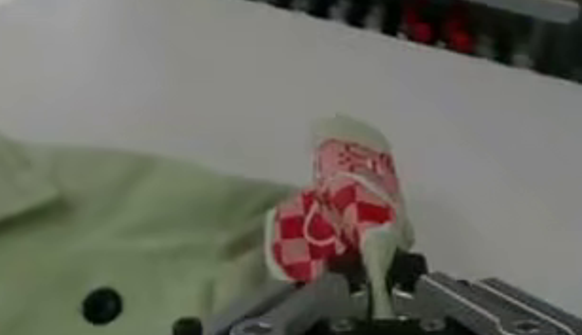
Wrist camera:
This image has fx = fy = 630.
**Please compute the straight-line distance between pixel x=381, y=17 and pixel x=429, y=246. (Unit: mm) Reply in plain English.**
distance from pixel x=381, y=17 to pixel x=429, y=246 is roughly 941 mm

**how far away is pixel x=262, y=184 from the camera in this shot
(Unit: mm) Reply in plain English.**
Seen from the camera, pixel x=262, y=184 lies at a depth of 370 mm.

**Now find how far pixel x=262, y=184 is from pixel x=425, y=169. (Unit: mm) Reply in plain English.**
The real-world distance between pixel x=425, y=169 and pixel x=262, y=184 is approximately 116 mm.

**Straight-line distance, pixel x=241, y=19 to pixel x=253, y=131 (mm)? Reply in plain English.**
The estimated distance from pixel x=253, y=131 to pixel x=241, y=19 is 170 mm.

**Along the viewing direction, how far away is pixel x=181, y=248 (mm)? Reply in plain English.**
Relative to the camera, pixel x=181, y=248 sits at a depth of 322 mm.

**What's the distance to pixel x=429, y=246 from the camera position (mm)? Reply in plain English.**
The estimated depth of pixel x=429, y=246 from the camera is 355 mm.

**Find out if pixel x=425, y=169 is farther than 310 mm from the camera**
yes

